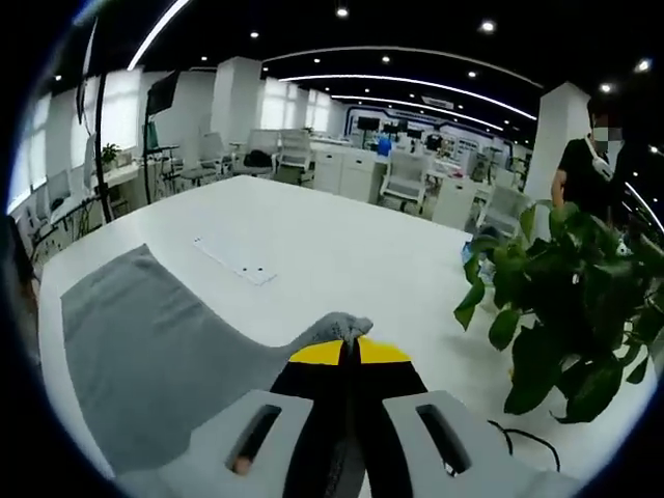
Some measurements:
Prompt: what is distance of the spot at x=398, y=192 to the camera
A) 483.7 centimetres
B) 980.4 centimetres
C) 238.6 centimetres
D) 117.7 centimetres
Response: C)

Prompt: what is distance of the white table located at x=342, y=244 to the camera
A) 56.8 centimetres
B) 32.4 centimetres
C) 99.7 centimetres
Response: A)

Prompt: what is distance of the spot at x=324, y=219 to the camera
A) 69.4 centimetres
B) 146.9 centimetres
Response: A)

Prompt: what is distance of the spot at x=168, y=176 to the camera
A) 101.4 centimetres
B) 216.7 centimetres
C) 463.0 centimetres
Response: B)

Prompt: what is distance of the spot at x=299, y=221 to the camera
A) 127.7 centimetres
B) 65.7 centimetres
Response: B)

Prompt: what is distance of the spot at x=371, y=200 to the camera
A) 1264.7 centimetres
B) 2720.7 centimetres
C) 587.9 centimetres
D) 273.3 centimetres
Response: D)

